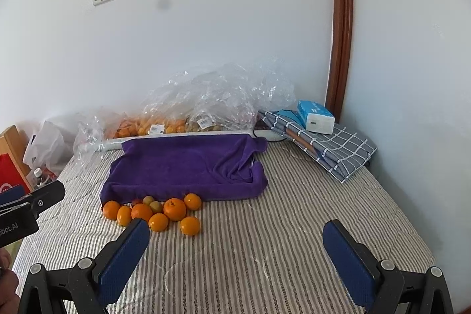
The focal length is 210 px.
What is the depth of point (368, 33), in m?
0.457
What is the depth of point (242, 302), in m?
0.239
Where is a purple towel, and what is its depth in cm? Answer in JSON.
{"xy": [214, 166], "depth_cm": 47.5}
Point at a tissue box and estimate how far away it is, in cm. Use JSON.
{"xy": [316, 118], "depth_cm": 54.8}
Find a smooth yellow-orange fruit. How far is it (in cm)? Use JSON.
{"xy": [190, 225], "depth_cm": 32.7}
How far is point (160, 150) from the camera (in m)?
0.540
